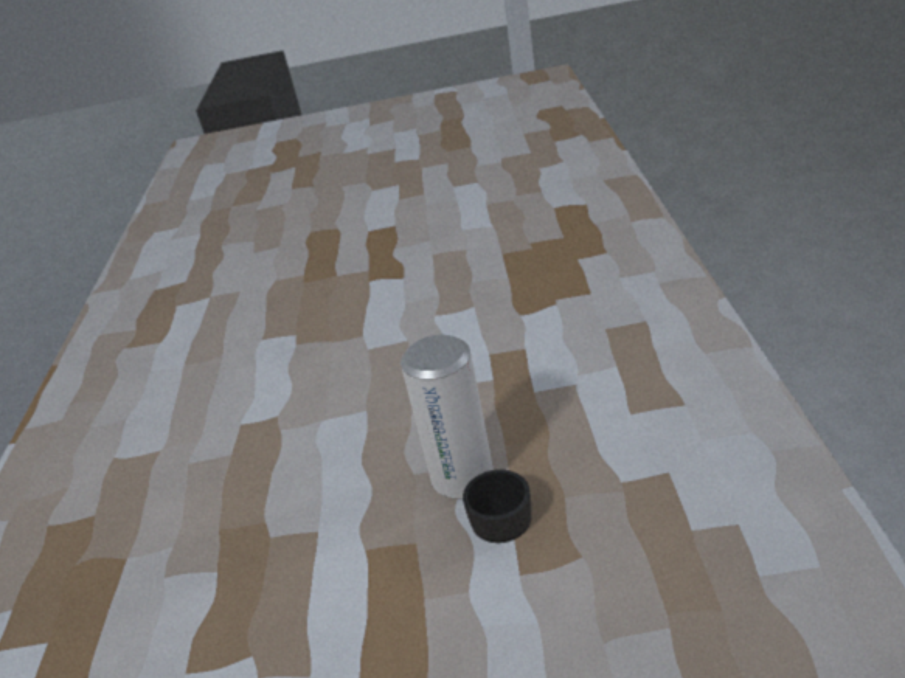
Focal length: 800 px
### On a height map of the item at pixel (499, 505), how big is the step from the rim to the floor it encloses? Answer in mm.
27 mm

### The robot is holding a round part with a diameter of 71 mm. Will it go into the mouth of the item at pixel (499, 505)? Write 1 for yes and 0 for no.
0

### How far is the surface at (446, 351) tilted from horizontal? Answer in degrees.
0 deg

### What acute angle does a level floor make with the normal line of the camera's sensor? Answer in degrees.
35 deg

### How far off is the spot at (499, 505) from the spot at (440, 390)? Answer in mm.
120 mm

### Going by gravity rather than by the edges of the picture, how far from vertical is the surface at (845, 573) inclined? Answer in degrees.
90 deg

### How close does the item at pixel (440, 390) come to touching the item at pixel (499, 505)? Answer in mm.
6 mm

